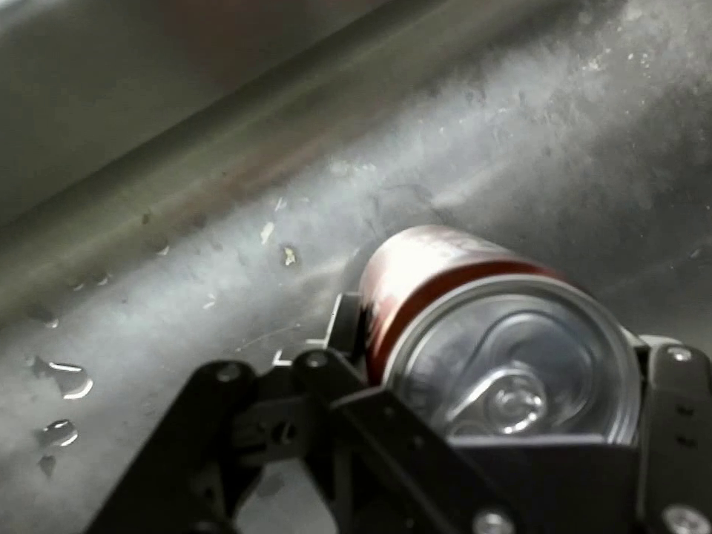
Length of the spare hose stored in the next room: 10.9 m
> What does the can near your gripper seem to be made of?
Metal, probably aluminium
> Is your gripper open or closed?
Your gripper is open, with its jaws on either side of the can.
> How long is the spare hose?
10.9 m
> Depth estimate for the lid near (562, 364), please. Answer in m. No need to be exact. Leave out the unit.
0.13
> Where along the depth axis is the spot at (552, 321), counting from the camera? Answer in m. No need to be exact. Leave out the unit.
0.13
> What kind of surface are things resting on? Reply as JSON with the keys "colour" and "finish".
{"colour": "grey", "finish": "shiny, metallic and wet in places"}
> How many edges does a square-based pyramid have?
A square-based pyramid has eight edges.
> If I'm looking through this camera, how far away is the droplets near (70, 380)? Answer in m. No need to be exact. Leave out the unit.
0.21
